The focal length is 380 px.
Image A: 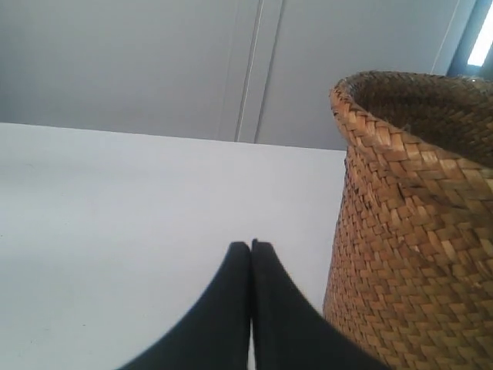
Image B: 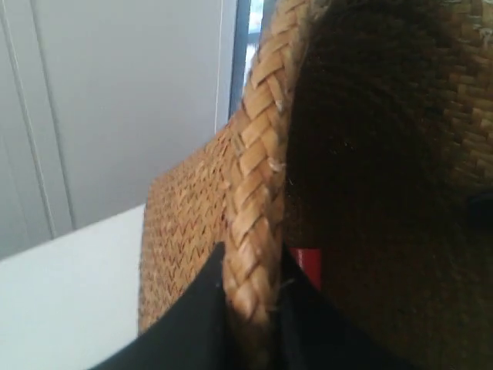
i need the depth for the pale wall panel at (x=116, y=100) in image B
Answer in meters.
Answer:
1.002 m or so.
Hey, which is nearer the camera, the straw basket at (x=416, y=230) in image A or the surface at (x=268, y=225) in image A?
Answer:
The straw basket at (x=416, y=230) in image A is closer to the camera.
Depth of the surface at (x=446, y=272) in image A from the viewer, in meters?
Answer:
It's 0.184 m away.
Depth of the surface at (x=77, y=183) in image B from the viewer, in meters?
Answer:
Somewhere near 1.000 m.
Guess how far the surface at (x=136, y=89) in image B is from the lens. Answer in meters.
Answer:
1.036 m or so.
